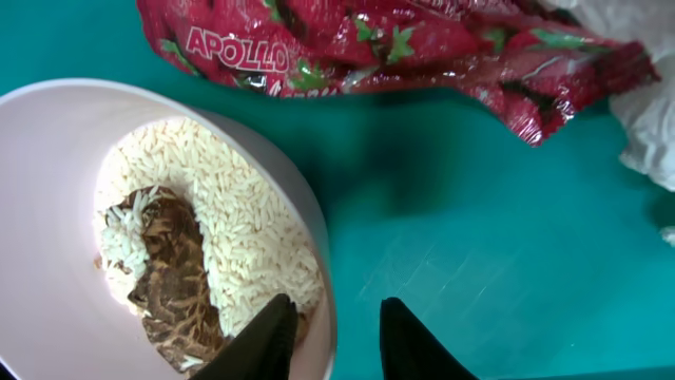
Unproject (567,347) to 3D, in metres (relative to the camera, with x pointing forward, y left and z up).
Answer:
(0.127, -0.086, -0.059)

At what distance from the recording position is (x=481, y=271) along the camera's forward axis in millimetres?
124

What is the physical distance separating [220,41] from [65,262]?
10.7 centimetres

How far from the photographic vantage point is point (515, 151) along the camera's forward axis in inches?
4.33

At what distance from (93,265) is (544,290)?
6.86 inches

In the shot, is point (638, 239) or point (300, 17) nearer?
point (300, 17)

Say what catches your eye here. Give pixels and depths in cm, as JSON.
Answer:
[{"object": "brown scrap", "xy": [170, 276], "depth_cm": 12.0}, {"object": "wrapper", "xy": [369, 43], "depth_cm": 8.4}, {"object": "napkin", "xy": [649, 131], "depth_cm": 7.4}, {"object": "bowl", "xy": [47, 170], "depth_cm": 11.8}]

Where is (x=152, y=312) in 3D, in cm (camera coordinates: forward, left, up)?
(12.0, 6.6, -4.3)

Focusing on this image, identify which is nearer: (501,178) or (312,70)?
(312,70)

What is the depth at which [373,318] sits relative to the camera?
13.8cm

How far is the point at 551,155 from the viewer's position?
108 mm

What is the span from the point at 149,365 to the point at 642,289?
18.5 cm

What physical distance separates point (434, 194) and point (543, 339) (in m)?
0.07

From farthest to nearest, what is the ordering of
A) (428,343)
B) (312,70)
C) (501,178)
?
(501,178)
(312,70)
(428,343)

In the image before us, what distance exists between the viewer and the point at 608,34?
0.07m

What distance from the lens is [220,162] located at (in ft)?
0.39

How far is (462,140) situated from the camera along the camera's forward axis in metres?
0.11

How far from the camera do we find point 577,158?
0.11 m
